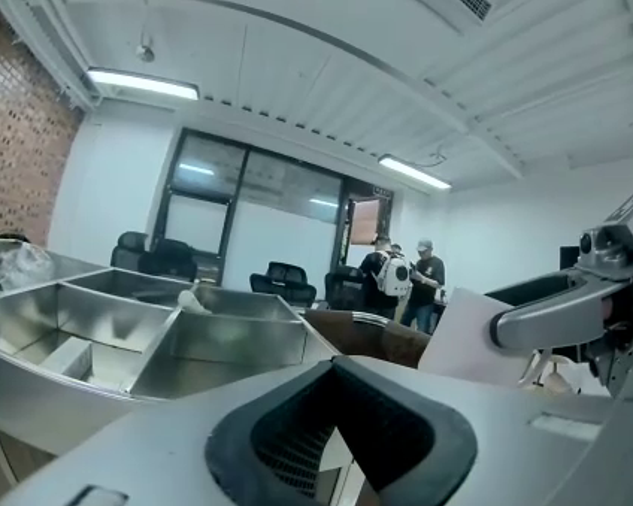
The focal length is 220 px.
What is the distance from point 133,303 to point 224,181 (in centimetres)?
294.4

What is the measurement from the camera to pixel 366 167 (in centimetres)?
313.1

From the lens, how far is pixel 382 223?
3850 mm

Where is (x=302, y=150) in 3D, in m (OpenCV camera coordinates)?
(-0.207, -1.458, 2.980)

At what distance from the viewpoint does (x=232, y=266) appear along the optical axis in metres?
2.93

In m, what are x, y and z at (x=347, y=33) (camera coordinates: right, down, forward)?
(0.218, -1.612, 1.211)

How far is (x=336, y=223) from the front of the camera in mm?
3428

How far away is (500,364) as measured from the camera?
0.419 ft

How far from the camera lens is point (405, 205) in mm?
3611

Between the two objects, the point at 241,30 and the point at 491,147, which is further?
the point at 491,147

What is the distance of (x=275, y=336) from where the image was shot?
360 millimetres

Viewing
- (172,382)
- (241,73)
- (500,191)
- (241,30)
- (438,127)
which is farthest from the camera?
(500,191)

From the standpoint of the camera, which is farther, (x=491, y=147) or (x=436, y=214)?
(x=436, y=214)

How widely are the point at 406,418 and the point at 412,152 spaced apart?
330.8cm

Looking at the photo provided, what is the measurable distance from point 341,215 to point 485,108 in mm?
2377

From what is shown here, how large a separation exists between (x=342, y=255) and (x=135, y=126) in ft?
11.40

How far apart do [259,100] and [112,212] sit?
2.18m

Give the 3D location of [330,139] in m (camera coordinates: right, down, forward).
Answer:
(0.192, -1.566, 2.864)

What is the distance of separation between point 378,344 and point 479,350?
550mm

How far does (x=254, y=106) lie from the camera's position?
7.776 ft

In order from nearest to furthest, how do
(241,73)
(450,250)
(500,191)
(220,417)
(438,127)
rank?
(220,417), (241,73), (438,127), (500,191), (450,250)

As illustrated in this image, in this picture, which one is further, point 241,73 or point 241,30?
point 241,73

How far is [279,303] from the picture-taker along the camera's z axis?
1.831ft
